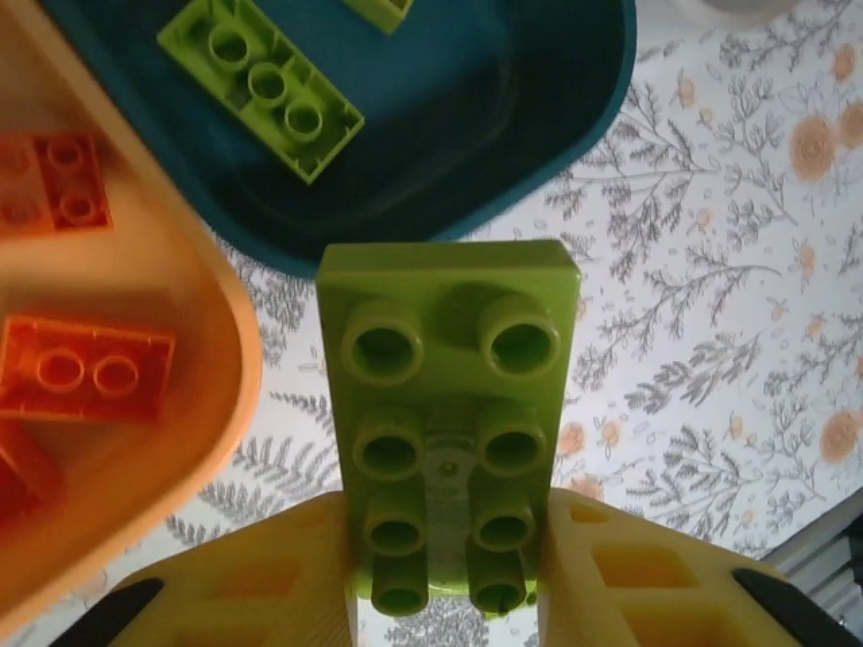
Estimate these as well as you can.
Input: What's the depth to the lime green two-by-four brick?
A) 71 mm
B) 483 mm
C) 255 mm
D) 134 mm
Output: A
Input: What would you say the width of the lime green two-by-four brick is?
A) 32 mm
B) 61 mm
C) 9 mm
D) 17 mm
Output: A
